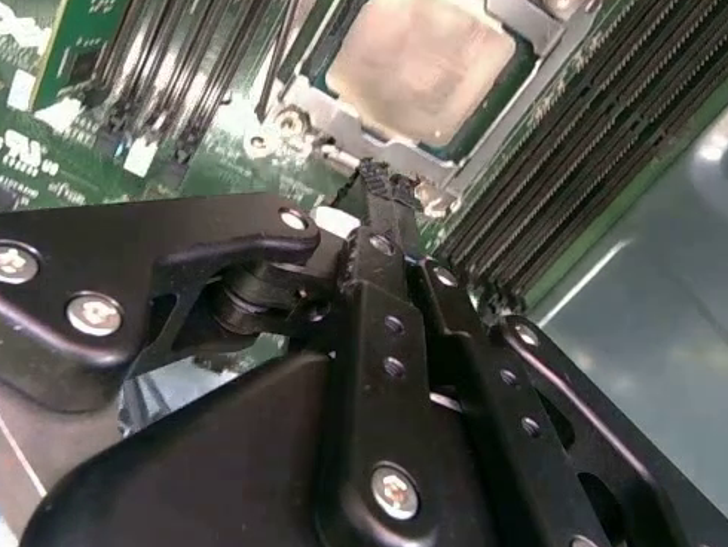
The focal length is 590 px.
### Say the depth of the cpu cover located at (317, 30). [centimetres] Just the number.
16.0

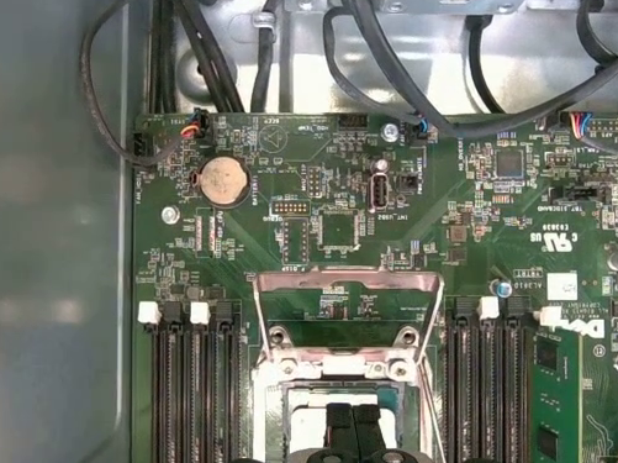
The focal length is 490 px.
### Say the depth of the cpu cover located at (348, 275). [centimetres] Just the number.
20.3

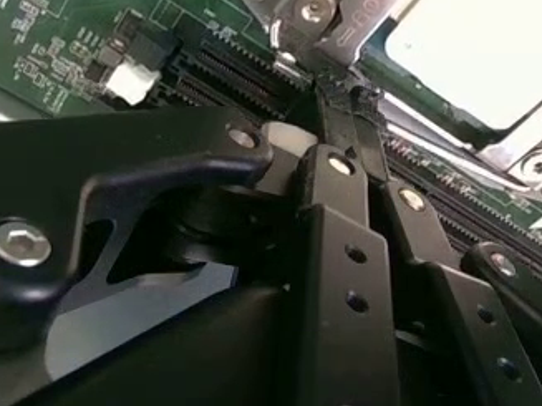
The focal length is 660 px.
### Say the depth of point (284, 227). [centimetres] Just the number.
11.2

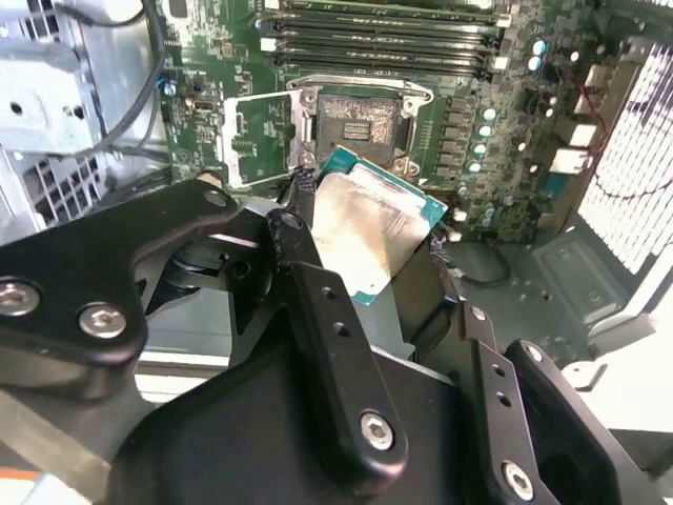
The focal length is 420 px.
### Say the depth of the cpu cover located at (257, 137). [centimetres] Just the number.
31.3

